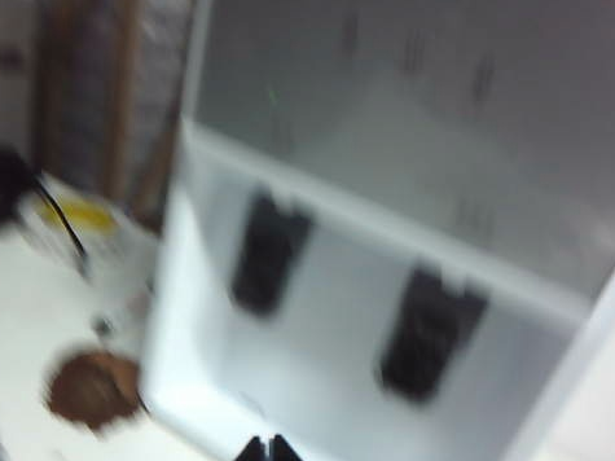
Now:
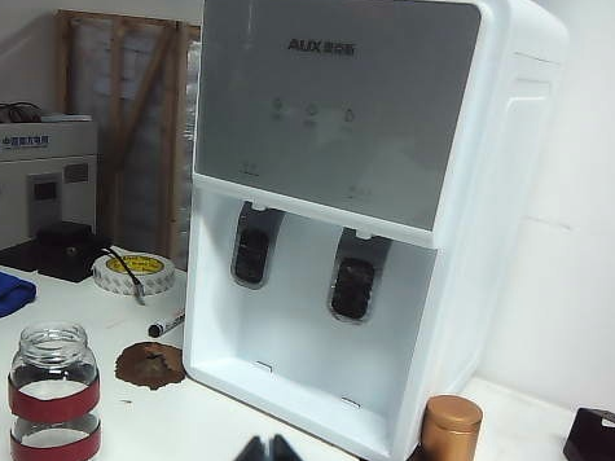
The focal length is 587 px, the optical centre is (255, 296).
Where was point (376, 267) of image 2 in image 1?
[460, 335]
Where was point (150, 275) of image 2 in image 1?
[100, 237]
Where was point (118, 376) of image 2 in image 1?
[44, 400]
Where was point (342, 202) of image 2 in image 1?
[436, 231]
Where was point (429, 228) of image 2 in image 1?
[585, 302]
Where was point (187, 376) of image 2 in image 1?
[143, 408]
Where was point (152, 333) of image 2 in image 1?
[97, 330]
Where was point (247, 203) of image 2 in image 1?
[267, 195]
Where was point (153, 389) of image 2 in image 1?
[94, 427]
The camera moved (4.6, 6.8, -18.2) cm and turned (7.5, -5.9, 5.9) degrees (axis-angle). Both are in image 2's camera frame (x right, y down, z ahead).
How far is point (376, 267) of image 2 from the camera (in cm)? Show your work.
In image 1: (460, 335)
Lens distortion: small
Corrected for the turn = (460, 335) rotated by (-7.5, 5.9, -5.9) degrees = (542, 391)
Disparity in x = 542 - 376 = 166 px
Pixels from centre = 542 - 255 = 287 px
Depth = (focal length × move right - pixels from centre × move ahead) / disparity = (587 × 4.6 - 287 × (-18.2)) / 166 = (2700.2 - (-5223.4)) / 166 = 7923.6 / 166 = 47.7 cm
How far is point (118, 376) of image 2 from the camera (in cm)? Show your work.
In image 1: (44, 400)
Lens distortion: small
Corrected for the turn = (44, 400) rotated by (-7.5, 5.9, -5.9) degrees = (120, 496)
Disparity in y = 496 - 376 = 120 px
Pixels from centre = 496 - 296 = 200 px
Depth = (focal length × move down - pixels from centre × move ahead) / disparity = (587 × 6.8 - 200 × (-18.2)) / 120 = (3991.6 - (-3640)) / 120 = 7631.6 / 120 = 63.6 cm
